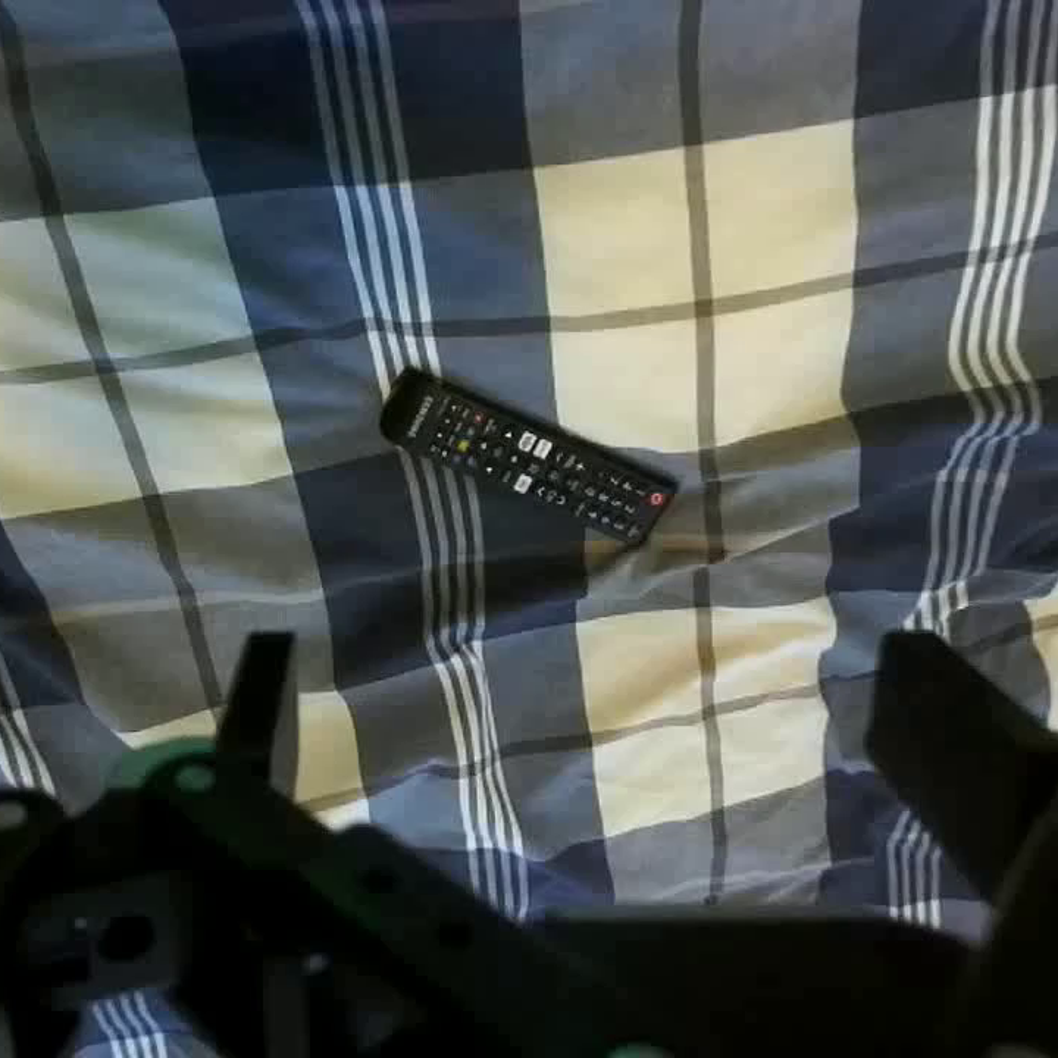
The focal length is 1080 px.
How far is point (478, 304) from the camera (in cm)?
55.6
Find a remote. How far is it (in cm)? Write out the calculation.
Location: (529, 460)
Opposite edges: (388, 399), (660, 514)
Apparent size = √((660 - 388)² + (514 - 399)²) = 295 px
Real size ≈ 16.9 cm
Depth = focal length × real size / apparent size = 1080 × 16.9 / 295 = 61.9 cm
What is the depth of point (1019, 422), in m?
0.586
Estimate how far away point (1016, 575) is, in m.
0.661
